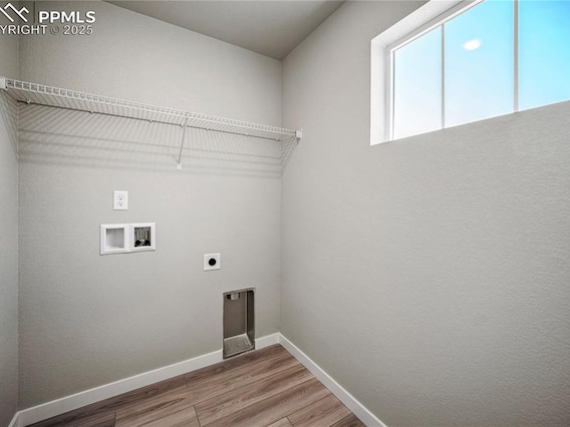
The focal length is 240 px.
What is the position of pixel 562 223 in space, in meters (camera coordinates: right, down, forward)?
(0.92, 0.03, 0.78)

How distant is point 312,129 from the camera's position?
6.27 feet

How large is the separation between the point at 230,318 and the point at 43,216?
1523mm

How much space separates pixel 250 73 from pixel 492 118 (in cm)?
188

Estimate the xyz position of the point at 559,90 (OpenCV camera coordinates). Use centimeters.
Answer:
(100, -45, 86)

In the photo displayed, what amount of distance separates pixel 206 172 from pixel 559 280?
6.68 ft

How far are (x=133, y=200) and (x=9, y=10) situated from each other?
1158 millimetres

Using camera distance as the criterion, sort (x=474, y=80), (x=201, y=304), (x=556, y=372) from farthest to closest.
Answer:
(x=201, y=304) > (x=474, y=80) > (x=556, y=372)

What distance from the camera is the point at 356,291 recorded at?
154 cm

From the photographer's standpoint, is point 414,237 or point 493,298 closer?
point 493,298

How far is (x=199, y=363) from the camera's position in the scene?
6.50ft

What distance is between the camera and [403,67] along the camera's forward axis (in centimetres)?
142

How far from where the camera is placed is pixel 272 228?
7.57ft

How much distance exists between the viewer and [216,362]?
2.05m

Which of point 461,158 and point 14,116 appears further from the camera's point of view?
point 14,116

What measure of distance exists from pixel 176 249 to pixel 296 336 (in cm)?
126

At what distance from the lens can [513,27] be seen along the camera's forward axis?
37.3 inches

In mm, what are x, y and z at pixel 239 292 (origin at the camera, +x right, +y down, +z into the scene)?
(-407, 707, 2187)

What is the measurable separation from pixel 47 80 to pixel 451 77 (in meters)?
2.28

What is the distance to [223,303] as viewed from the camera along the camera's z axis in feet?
6.88

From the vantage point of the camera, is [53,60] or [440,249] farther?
[53,60]

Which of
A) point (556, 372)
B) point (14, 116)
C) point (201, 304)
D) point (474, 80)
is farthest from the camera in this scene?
point (201, 304)

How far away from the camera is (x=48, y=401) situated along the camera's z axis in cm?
154
